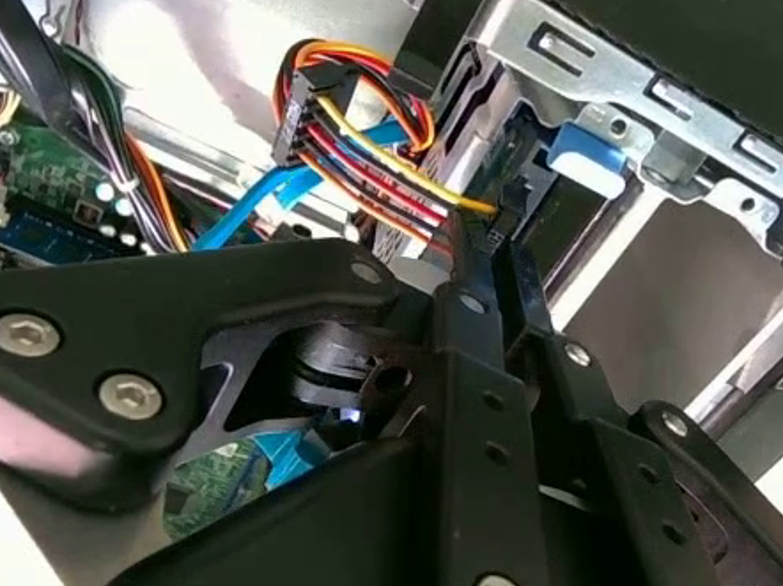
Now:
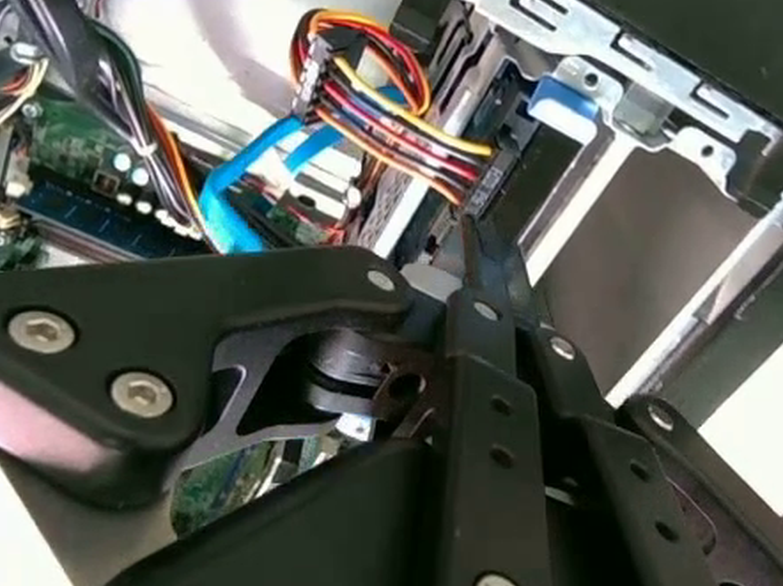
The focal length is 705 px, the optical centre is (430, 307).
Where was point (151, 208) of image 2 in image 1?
[136, 240]
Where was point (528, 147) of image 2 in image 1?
[546, 199]
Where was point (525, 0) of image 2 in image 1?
[546, 42]
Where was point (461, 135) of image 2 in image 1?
[467, 187]
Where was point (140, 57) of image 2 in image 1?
[122, 82]
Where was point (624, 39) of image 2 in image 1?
[659, 86]
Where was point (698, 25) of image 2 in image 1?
[746, 71]
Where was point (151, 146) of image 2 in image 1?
[132, 181]
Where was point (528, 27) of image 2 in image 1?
[549, 71]
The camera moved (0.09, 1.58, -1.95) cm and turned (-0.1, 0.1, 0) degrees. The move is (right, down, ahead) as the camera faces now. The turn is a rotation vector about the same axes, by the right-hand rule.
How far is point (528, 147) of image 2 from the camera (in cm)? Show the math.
Same point in image 1: (546, 199)
Lens distortion: small
With the camera's turn undone = (546, 199) rotated by (0.1, -0.1, 0) degrees = (545, 198)
Parallax in y = 198 - 147 = 51 px
Pixels from centre = 198 - 307 = -109 px
Depth = (focal length × move down - pixels from centre × move ahead) / parallax = (705 × 1.58 - (-109) × (-1.95)) / 51 = (1113.9 - 212.55) / 51 = 901.35 / 51 = 17.7 cm
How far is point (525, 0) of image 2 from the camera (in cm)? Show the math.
Same point in image 1: (546, 42)
Lens distortion: small
With the camera's turn undone = (546, 42) rotated by (0.1, -0.1, 0) degrees = (545, 41)
Parallax in y = 41 - 0 = 41 px
Pixels from centre = 41 - 307 = -266 px
Depth = (focal length × move down - pixels from centre × move ahead) / parallax = (705 × 1.58 - (-266) × (-1.95)) / 41 = (1113.9 - 518.7) / 41 = 595.2 / 41 = 14.5 cm
